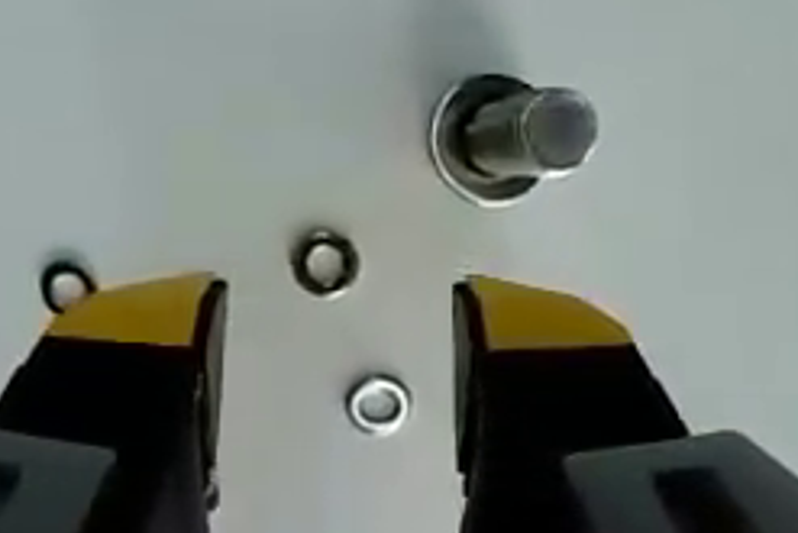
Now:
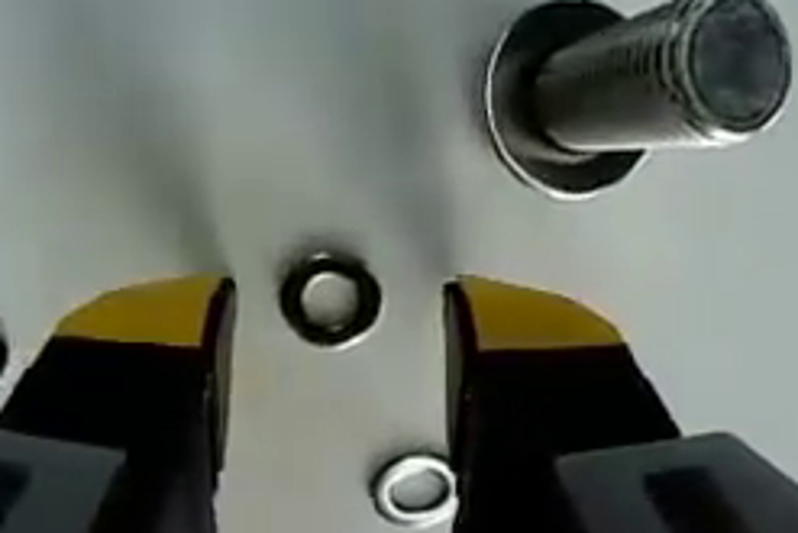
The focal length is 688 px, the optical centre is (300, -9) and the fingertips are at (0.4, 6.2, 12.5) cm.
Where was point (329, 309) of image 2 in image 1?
[325, 271]
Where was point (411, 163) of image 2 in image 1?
[383, 172]
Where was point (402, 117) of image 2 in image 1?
[377, 139]
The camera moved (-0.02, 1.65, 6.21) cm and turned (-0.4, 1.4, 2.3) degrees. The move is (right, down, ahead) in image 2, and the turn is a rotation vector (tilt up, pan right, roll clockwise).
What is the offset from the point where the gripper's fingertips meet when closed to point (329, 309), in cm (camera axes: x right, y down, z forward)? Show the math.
Match in image 1: (325, 271)
Lens distortion: large, but it has little effect on this depth
With the camera's turn undone = (325, 271) rotated by (0.4, -1.4, -2.3) degrees = (319, 264)
Parallax in y = 264 − 309 = -45 px
Pixels from centre = 264 − (-9) = 273 px
Depth = (focal length × move down − pixels from centre × move ahead) ÷ parallax = (688 × 1.65 − 273 × 6.21) ÷ (-45) = (1135.2 − 1695.33) ÷ (-45) = -560.13 ÷ (-45) = 12.4 cm
Right of the camera ≈ 0.6 cm
Down from the camera ≈ 6.2 cm
Offset = (right, down, depth) − fingertips = (0.6, 6.2, 12.4) − (0.4, 6.2, 12.5) = (0.2, 0.0, -0.1) cm
Would closing now pinch that exact spot? yes
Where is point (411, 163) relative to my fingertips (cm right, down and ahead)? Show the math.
Match in image 1: (383, 172)
Lens distortion: small
With the camera's turn undone = (383, 172) rotated by (0.4, -1.4, -2.3) degrees = (373, 163)
Parallax in x = 373 − 411 = -38 px
Pixels from centre = 373 − 300 = 73 px
Depth = (focal length × move right − pixels from centre × move ahead) ÷ parallax = (688 × (-0.02) − 73 × 6.21) ÷ (-38) = (-13.76 − 453.33) ÷ (-38) = -467.09 ÷ (-38) = 12.3 cm
Right of the camera ≈ 2.1 cm
Down from the camera ≈ 3.2 cm
Offset = (right, down, depth) − fingertips = (2.1, 3.2, 12.3) − (0.4, 6.2, 12.5) = (1.7, -3.0, -0.2) cm
Would closing now pinch that exact spot? no
